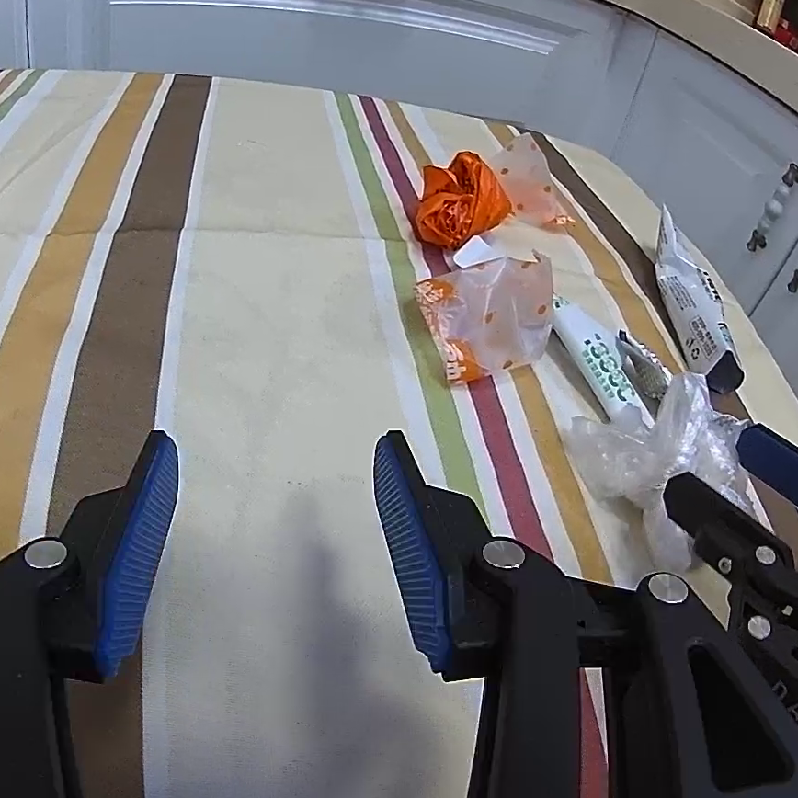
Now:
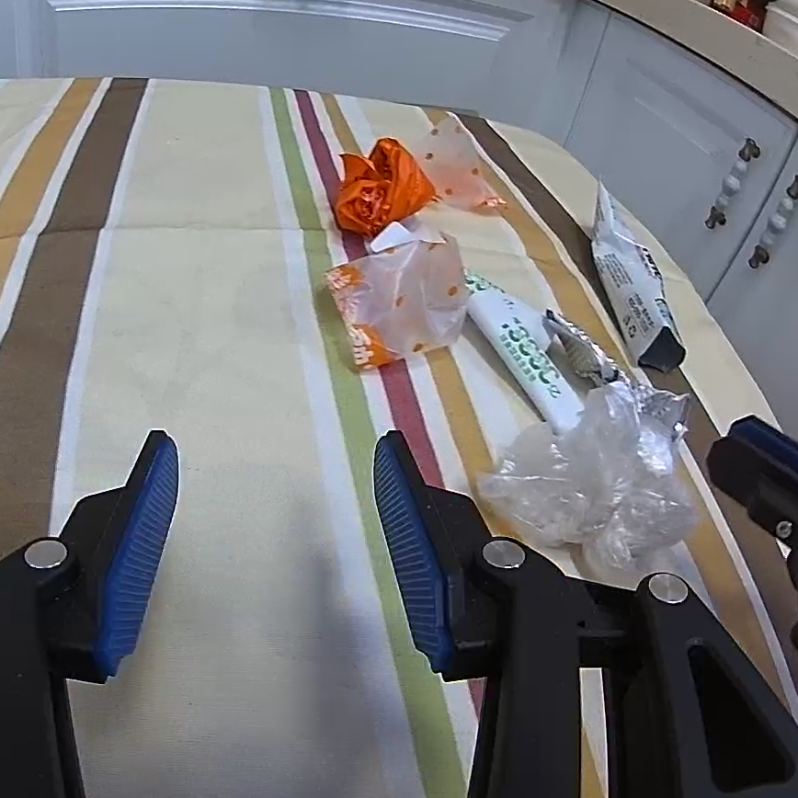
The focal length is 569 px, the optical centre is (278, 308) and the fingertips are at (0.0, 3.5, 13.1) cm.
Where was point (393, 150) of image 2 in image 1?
[473, 164]
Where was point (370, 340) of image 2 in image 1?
[462, 356]
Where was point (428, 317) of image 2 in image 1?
[519, 335]
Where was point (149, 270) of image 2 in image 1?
[234, 275]
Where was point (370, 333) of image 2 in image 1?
[463, 348]
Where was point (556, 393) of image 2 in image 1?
[632, 410]
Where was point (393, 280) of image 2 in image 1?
[484, 297]
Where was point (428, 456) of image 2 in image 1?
[515, 469]
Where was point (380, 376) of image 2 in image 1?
[468, 391]
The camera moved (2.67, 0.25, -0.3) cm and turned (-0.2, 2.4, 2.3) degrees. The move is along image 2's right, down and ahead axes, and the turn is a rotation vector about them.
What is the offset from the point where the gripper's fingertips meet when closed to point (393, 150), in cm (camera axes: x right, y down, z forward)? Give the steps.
In image 1: (473, 164)
Lens distortion: too large to triangulate
Depth: about 27.4 cm
Right of the camera: about 5.8 cm
Down from the camera: about -7.9 cm
Offset = (right, down, depth) - fingertips = (5.8, -7.9, 27.4) - (0.0, 3.5, 13.1) = (5.8, -11.4, 14.3) cm
Is that point where the fingertips would close? no
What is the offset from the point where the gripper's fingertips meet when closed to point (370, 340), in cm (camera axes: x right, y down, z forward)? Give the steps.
In image 1: (462, 356)
Lens distortion: too large to triangulate
Depth: about 21.0 cm
Right of the camera = (x - centre x) * depth / focal length = (370 - 278) * 21.0 / 569 = 3.4 cm
Down from the camera = (y - centre y) * depth / focal length = (340 - 308) * 21.0 / 569 = 1.2 cm
Offset = (right, down, depth) - fingertips = (3.4, 1.2, 21.0) - (0.0, 3.5, 13.1) = (3.4, -2.3, 7.9) cm
Is that point where the fingertips would close? no
